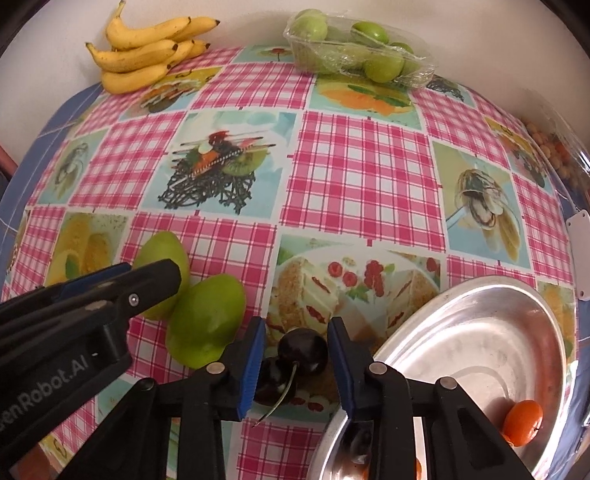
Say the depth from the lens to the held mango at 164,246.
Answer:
About 0.123 metres.
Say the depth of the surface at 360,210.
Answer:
About 0.165 metres.
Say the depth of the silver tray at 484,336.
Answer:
About 0.124 metres.
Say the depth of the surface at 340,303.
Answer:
About 0.140 metres.
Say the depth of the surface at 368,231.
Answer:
About 0.158 metres.
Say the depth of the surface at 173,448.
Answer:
About 0.098 metres.
